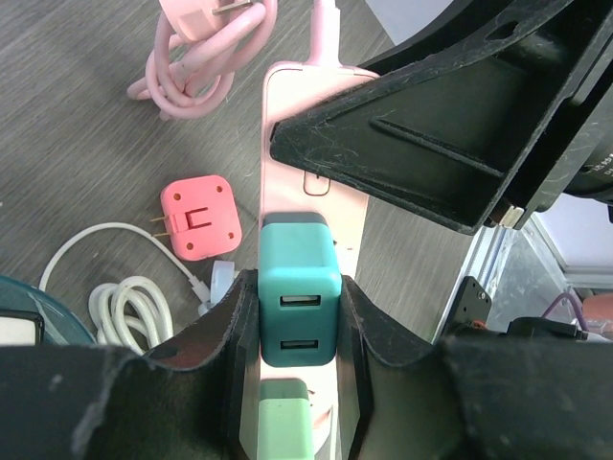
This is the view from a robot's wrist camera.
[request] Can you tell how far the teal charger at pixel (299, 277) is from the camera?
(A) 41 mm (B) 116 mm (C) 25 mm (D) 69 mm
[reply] (B) 116 mm
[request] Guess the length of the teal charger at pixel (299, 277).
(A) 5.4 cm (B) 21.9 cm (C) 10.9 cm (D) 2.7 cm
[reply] (A) 5.4 cm
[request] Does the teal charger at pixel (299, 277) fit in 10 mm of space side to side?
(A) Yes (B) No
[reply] (B) No
